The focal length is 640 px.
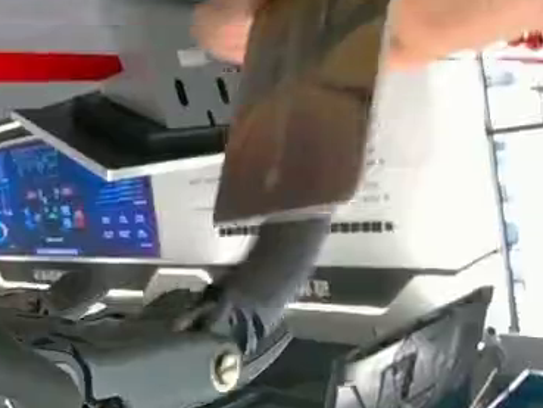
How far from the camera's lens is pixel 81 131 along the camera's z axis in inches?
42.75

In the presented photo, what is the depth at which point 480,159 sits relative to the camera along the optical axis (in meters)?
5.127

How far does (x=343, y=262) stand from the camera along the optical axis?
516.7cm

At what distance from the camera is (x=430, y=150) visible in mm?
5093

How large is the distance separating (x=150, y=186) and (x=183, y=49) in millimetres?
4339

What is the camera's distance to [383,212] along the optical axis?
16.586ft

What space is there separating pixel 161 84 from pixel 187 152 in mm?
127

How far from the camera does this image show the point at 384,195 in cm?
506.3

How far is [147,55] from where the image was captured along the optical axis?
1073 mm

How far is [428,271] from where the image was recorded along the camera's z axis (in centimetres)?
497.1

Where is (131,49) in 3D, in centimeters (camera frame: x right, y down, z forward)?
(-24.9, -27.6, 110.0)

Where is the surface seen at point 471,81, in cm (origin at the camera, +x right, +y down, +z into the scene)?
(150.9, -95.3, 521.4)

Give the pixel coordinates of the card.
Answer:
[317,34]

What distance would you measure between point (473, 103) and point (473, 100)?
0.080 feet
